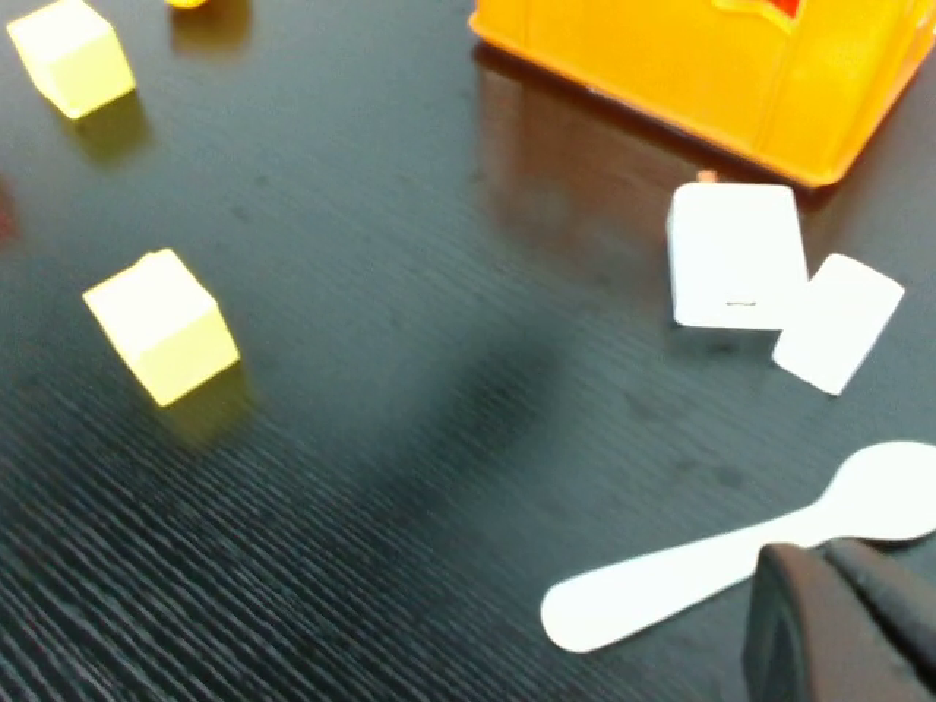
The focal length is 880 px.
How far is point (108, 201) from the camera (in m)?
0.404
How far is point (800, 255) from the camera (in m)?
0.352
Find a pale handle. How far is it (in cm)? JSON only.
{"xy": [603, 606], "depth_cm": 29.6}
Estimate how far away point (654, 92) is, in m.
0.423
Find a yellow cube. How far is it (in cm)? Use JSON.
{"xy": [161, 321], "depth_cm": 32.3}
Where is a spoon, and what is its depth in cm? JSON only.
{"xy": [879, 497], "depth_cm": 31.5}
